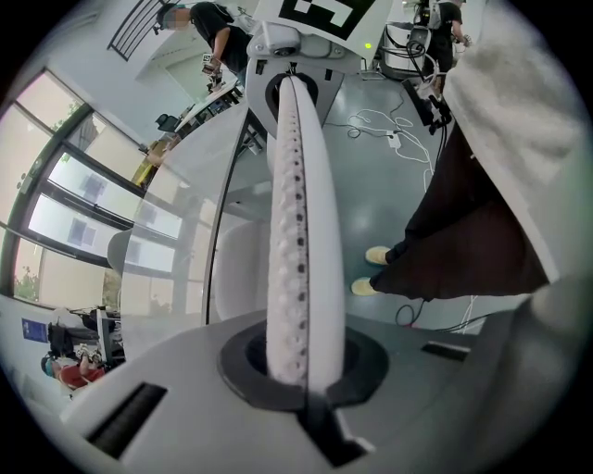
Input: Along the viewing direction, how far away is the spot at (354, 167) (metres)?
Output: 1.034
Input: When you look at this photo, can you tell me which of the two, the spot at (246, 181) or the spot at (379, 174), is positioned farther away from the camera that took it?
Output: spot at (246, 181)
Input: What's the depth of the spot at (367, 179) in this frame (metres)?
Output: 0.969
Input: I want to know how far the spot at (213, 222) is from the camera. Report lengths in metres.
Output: 0.238
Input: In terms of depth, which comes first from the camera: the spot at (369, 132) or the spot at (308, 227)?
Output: spot at (308, 227)
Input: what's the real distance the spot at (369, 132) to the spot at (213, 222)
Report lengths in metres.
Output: 1.576
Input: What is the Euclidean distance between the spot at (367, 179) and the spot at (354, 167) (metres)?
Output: 0.161
